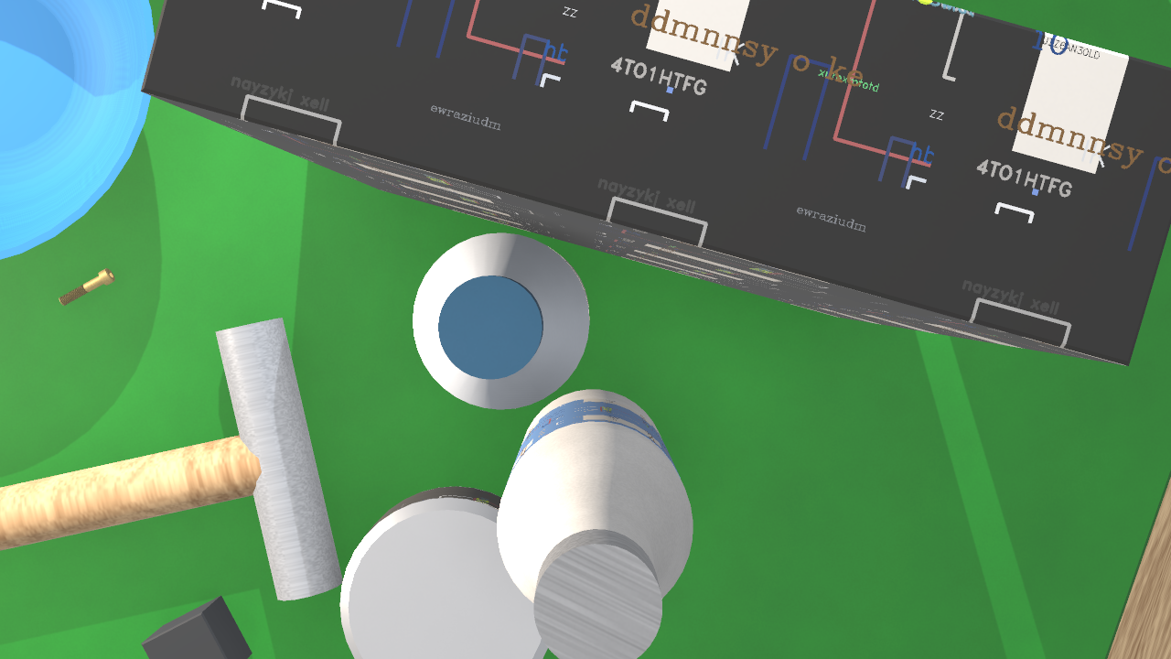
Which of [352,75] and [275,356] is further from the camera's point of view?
[275,356]

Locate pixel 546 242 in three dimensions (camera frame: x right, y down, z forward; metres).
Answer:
(-0.016, -0.036, 0.522)

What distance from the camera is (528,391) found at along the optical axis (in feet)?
1.33

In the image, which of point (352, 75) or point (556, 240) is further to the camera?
point (556, 240)

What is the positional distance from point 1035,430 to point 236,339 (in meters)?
0.33

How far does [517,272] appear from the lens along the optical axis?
39.0 centimetres

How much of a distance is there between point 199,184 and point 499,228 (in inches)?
4.90

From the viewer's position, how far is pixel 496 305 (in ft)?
1.20

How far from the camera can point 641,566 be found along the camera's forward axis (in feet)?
0.96

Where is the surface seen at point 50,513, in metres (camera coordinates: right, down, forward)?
(-0.211, 0.073, 0.501)

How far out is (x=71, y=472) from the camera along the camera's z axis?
0.51 meters

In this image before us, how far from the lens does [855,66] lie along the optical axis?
0.24m

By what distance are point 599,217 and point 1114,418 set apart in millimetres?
362

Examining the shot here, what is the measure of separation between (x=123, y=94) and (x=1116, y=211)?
1.285ft

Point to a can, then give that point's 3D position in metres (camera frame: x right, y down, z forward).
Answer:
[436,584], at (-0.058, 0.099, 0.492)

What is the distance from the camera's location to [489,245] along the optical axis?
404mm

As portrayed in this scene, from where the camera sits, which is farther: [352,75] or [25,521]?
[25,521]

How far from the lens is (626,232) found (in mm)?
270
